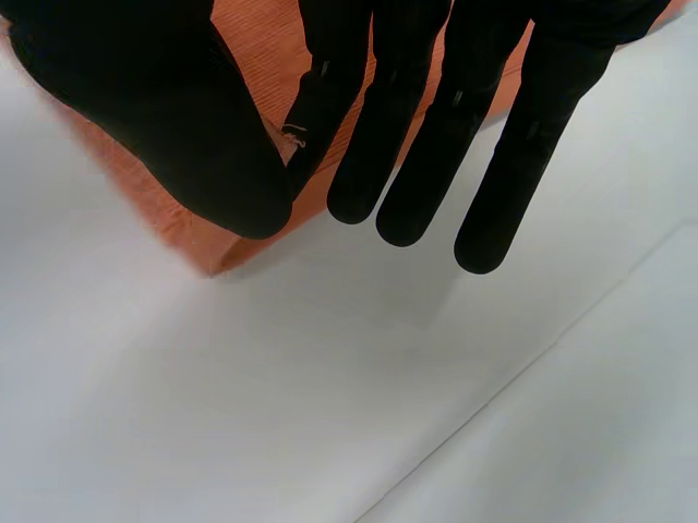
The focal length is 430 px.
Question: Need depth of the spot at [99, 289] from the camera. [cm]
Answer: approx. 17.0 centimeters

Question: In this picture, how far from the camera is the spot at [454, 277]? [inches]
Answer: approx. 7.4 inches

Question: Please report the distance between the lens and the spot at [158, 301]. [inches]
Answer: approx. 6.8 inches

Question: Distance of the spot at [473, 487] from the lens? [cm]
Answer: approx. 17.5 centimeters

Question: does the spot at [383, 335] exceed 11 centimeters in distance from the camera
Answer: yes

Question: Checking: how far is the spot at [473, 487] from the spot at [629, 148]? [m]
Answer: approx. 0.188 meters

